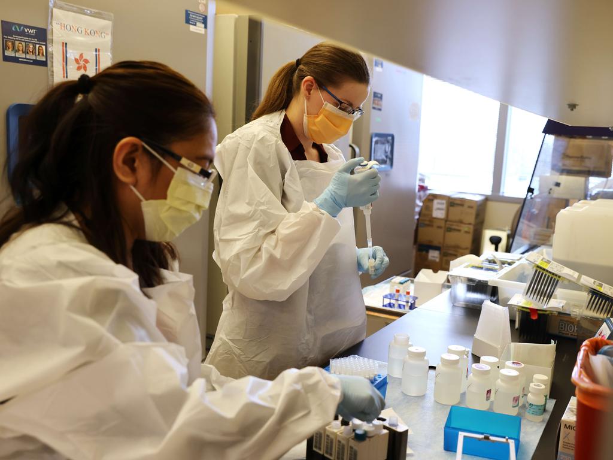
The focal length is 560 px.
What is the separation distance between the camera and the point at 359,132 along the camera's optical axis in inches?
145

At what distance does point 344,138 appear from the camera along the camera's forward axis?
11.3ft

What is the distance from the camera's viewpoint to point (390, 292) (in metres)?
2.58

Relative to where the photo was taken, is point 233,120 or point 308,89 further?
point 233,120

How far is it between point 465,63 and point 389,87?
11.0ft

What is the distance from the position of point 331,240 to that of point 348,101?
0.43 metres

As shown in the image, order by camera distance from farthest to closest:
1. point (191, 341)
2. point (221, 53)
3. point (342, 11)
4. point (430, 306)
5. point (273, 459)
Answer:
point (221, 53)
point (430, 306)
point (191, 341)
point (273, 459)
point (342, 11)

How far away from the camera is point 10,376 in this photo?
78cm

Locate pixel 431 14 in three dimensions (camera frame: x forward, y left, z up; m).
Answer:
(0.51, -0.11, 0.20)

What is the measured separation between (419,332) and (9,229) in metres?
1.30

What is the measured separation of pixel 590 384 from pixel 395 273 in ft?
12.3

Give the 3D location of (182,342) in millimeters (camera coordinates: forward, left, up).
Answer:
(1021, 227, -206)

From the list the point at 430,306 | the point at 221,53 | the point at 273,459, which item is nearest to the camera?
the point at 273,459

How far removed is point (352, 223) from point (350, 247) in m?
0.11

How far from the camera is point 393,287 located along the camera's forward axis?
8.65 ft

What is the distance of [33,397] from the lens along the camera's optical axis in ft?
2.52

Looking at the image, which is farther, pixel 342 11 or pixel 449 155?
pixel 449 155

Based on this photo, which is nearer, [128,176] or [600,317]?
[128,176]

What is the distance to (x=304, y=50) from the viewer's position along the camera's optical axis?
3.09m

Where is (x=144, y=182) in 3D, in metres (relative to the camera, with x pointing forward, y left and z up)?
(0.98, 0.28, 0.08)

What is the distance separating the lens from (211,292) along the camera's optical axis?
3023 mm

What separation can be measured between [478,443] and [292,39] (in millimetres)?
2453

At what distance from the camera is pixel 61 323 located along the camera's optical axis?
2.48 feet
